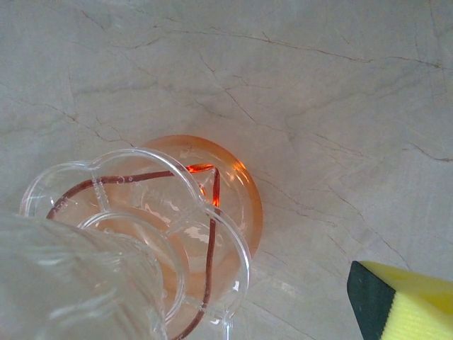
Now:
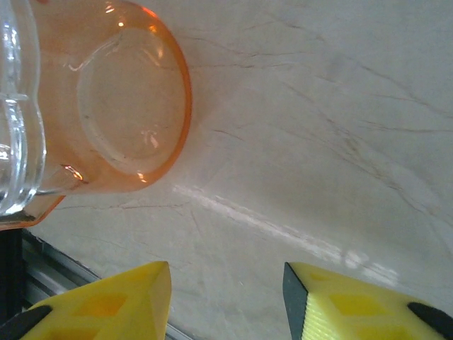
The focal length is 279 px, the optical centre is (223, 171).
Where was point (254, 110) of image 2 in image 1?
[301, 247]
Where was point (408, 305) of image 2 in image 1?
on the gripper
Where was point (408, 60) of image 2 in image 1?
[410, 246]
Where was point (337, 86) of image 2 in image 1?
[364, 247]
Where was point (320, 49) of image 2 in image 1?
[358, 221]
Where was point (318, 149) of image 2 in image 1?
[341, 284]
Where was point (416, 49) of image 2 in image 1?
[416, 241]
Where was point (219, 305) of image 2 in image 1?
out of view
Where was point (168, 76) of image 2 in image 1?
[233, 200]
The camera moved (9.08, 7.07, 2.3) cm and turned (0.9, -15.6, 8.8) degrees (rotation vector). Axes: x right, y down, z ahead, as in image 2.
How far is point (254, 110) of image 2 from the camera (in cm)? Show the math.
Same point in image 1: (301, 247)
Lens distortion: small
Corrected for the turn = (301, 247) rotated by (-0.9, 15.6, -8.8) degrees = (406, 241)
Parallax in x = 406 - 254 = 152 px
Pixels from centre = 406 - 223 = 183 px
Depth = (focal length × move right - pixels from centre × move ahead) / parallax = (279 × 9.08 - 183 × 2.3) / 152 = (2533.32 - 420.9) / 152 = 2112.42 / 152 = 13.9 cm
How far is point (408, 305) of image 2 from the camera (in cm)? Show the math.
Same point in image 1: it moves with the camera, so can't triangulate
Estimated depth ≈ 6.2 cm
